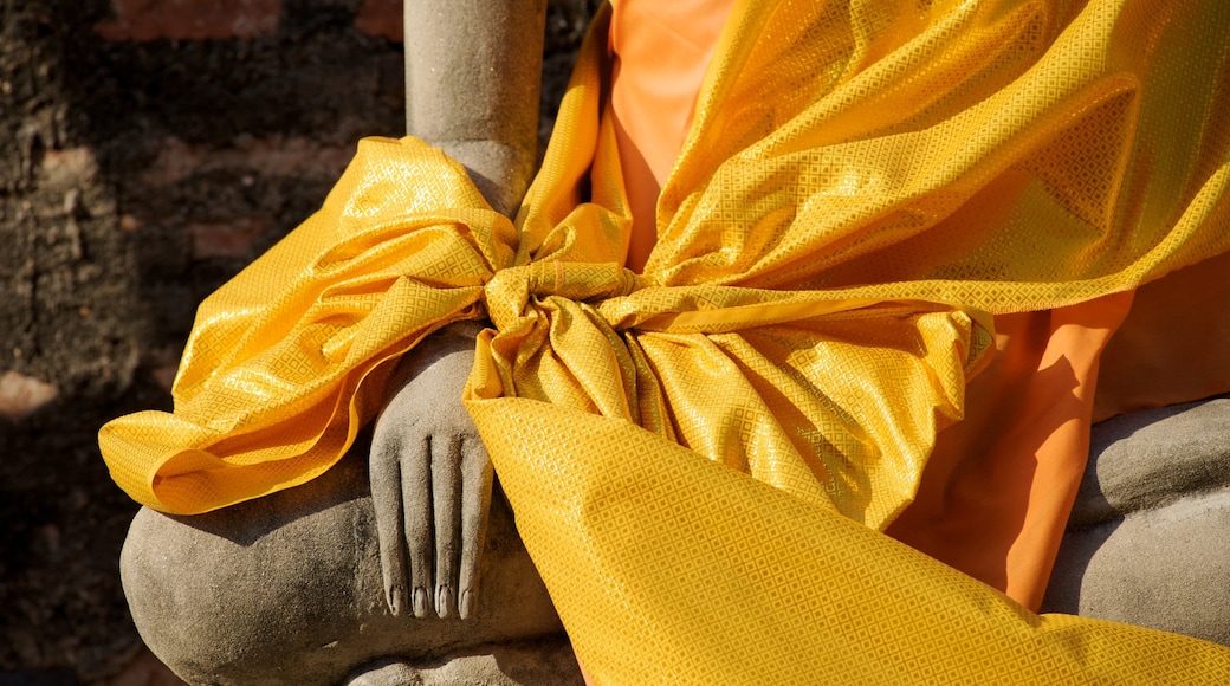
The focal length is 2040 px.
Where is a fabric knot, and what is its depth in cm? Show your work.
Pixel: (552, 285)
Edge pixels: (484, 298), (634, 273)
Size in pixels = √((634 - 484)² + (298 - 273)²) = 152 px
True size ≈ 11.0 cm
Depth = focal length · true size / size in pixels = 2040 · 11.0 / 152 = 147.6 cm
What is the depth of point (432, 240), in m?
1.505
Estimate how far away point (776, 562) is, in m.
1.300
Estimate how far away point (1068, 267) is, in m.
1.500
